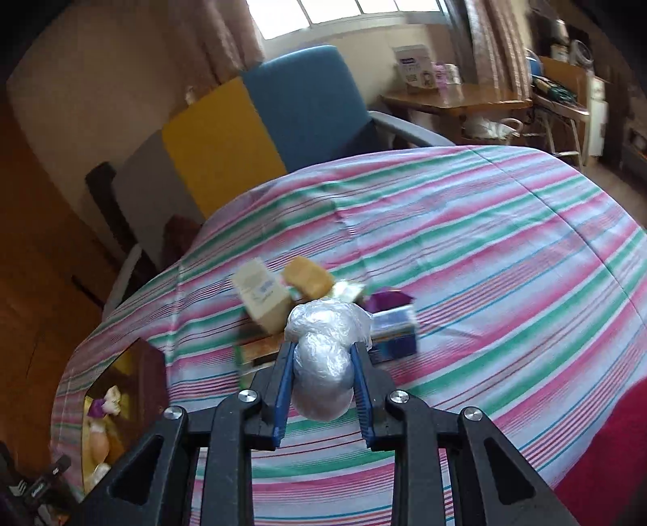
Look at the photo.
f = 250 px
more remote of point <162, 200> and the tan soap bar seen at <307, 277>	Point <162, 200>
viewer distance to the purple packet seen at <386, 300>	9.2 inches
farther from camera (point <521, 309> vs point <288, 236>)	Point <288, 236>
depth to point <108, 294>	41.5 inches
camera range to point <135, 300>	20.0 inches
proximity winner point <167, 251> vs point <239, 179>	Point <239, 179>
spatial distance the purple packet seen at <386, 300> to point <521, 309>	6.1 inches
